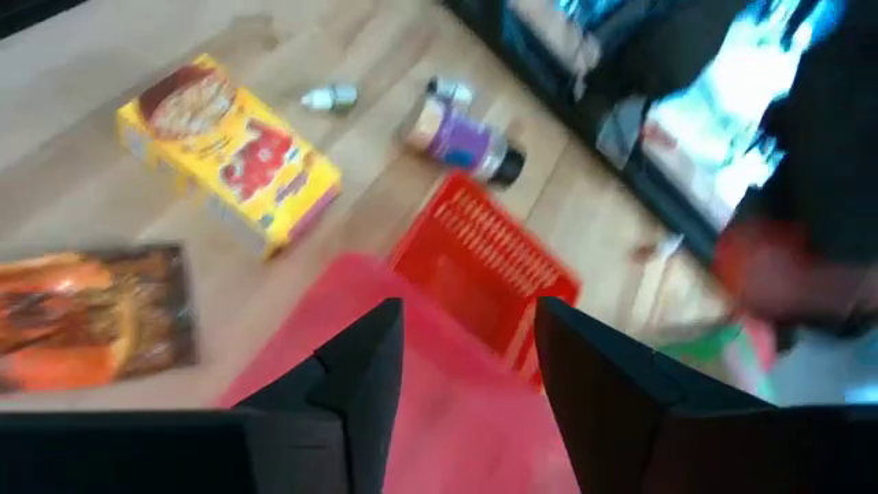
- fingertip distance (the small bottle at (331, 98)): 31 cm
- the yellow box at (199, 129) horizontal side vs hand: left
- TCP vertical move in camera frame for the yellow box at (199, 129): up
- lens-to-yellow box at (199, 129) distance: 28 cm
